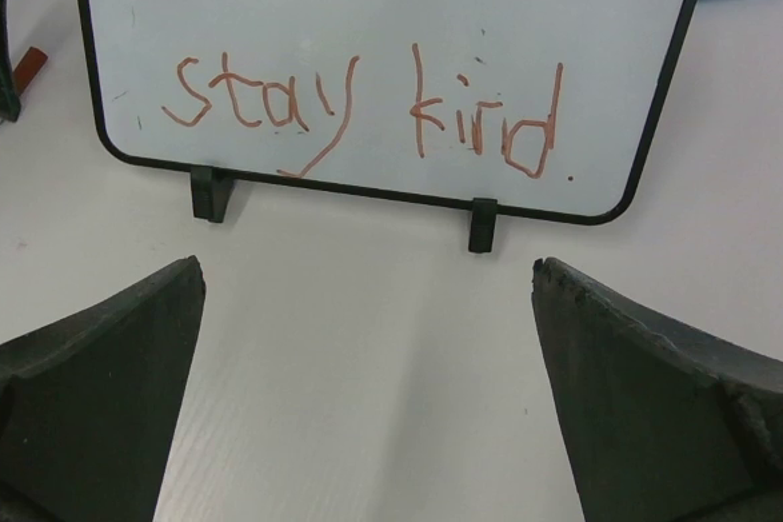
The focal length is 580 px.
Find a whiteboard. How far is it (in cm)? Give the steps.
Pixel: (372, 38)
Edge pixels: (87, 52), (676, 52)
Apparent span = 676 - 87 = 589 px
Actual span ≈ 29.6 cm
Distance = focal length · actual span / apparent span = 580 · 29.6 / 589 = 29.1 cm
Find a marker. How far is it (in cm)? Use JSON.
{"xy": [35, 58], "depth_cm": 38.8}
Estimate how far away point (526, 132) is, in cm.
29.2
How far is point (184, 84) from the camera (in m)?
0.306
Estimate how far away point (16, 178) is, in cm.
35.0
